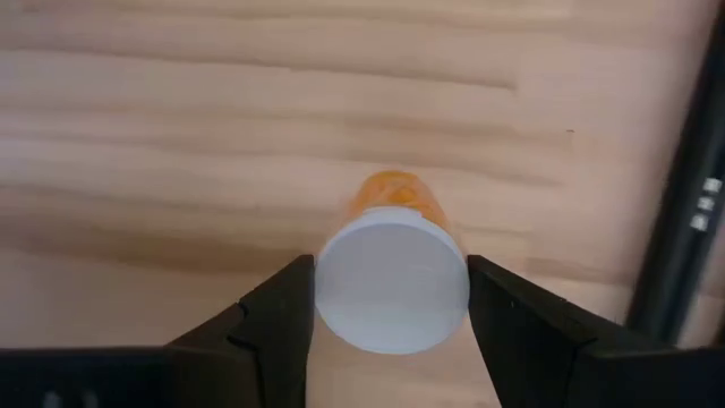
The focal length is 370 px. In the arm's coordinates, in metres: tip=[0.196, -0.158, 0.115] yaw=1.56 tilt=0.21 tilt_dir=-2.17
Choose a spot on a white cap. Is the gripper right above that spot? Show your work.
White cap: at (390, 282)
Going straight down, the gripper lands at: (393, 269)
Gap right in the picture ≈ 0.000 m
Gap up in the picture ≈ -0.003 m
Picture right, in the arm's axes = (cos(yaw), sin(yaw)) = (cos(1.56), sin(1.56)) = (0.011, 1.000)
Picture up, in the arm's axes = (-sin(yaw), cos(yaw)) = (-1.000, 0.011)
Move = gap right · picture right + gap up · picture up = 0.000 · (0.011, 1.000) + (-0.003) · (-1.000, 0.011) = (0.003, 0.000) m
Goal = tip + move = (0.196, -0.158) + (0.003, 0.000) = (0.199, -0.158) m
Length of the move = √(0.003² + 0.000²) = 0.003 m
Lined up (within 0.02 m)? 0.003 < 0.02, so yes
